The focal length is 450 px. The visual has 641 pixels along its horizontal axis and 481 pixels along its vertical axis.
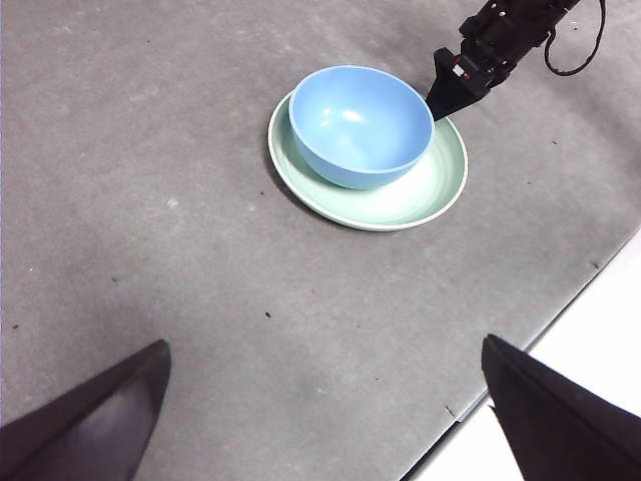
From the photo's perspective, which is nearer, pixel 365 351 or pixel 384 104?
pixel 365 351

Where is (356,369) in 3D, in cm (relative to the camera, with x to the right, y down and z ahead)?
(2.2, 10.0, 35.4)

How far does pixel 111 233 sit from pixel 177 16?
307 mm

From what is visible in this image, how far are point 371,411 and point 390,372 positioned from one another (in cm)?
3.4

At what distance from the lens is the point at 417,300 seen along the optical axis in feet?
1.29

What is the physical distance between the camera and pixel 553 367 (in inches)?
15.02

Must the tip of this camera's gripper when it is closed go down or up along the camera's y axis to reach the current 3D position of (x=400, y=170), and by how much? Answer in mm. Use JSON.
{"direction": "up", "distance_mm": 90}

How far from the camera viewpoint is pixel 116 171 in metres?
0.42

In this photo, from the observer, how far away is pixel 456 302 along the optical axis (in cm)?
39.9

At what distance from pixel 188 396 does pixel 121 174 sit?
0.21m

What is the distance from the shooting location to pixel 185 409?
0.32m

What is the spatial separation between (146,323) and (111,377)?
267 millimetres

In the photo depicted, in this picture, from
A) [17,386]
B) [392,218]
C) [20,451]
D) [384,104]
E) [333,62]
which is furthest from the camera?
[333,62]

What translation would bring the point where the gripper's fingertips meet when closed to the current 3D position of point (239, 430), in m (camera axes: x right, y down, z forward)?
(-0.063, 0.103, 0.197)

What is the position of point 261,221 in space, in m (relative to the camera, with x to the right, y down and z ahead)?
(-0.060, -0.017, 0.410)

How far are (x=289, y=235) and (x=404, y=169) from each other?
4.57 inches

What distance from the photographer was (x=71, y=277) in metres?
0.36

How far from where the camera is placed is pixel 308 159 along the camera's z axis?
40.7 cm

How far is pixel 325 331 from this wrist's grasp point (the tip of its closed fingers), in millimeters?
247

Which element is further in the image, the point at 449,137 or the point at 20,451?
the point at 449,137

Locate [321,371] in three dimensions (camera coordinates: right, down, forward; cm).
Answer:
(-0.5, 10.0, 34.9)

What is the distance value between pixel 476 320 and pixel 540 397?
1.033 ft

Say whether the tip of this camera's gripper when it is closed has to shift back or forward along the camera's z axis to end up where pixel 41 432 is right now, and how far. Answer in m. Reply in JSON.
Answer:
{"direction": "back", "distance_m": 0.045}

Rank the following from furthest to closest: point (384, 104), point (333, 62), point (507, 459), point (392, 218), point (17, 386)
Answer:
point (333, 62), point (384, 104), point (392, 218), point (507, 459), point (17, 386)

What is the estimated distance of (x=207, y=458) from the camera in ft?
1.01

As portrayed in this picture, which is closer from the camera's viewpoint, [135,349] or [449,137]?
[135,349]

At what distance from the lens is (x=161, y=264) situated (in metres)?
0.38
